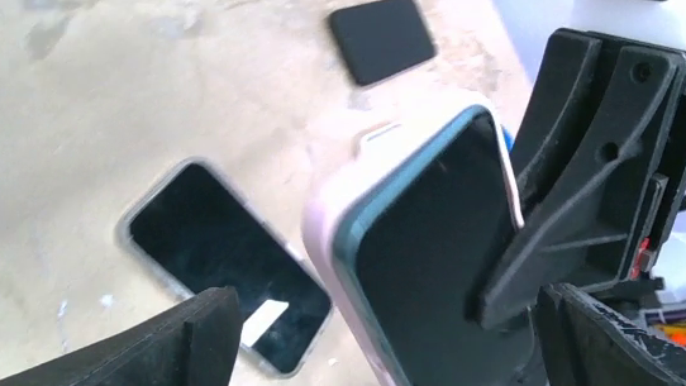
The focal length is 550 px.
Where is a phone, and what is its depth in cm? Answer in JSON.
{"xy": [193, 230], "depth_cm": 33.4}
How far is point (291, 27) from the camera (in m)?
0.450
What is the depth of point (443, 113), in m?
0.165
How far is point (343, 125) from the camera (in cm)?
47.1
